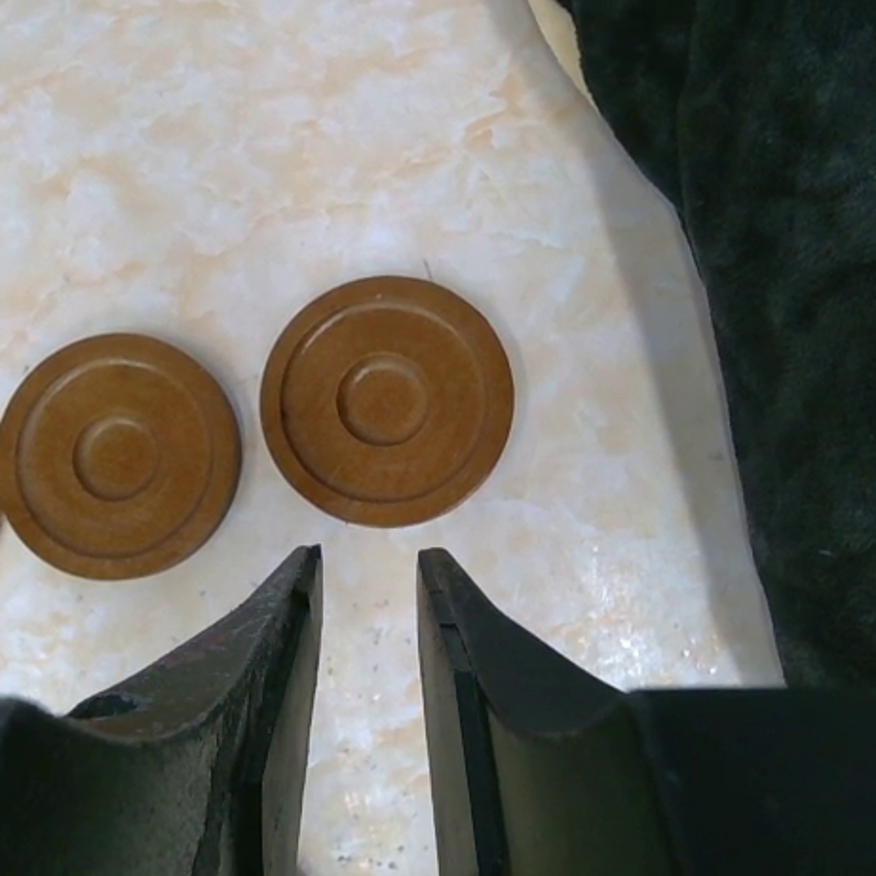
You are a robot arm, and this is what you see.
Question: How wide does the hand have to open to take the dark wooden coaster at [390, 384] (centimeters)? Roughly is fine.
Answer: 11 centimeters wide.

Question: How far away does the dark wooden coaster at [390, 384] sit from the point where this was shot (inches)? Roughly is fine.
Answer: 13 inches.

